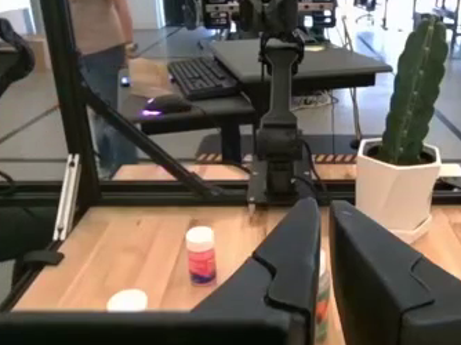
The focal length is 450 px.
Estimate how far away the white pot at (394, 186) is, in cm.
71.8
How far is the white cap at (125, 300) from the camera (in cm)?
52.3
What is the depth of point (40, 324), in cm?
3.5
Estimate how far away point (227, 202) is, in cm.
84.6
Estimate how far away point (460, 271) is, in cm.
66.6
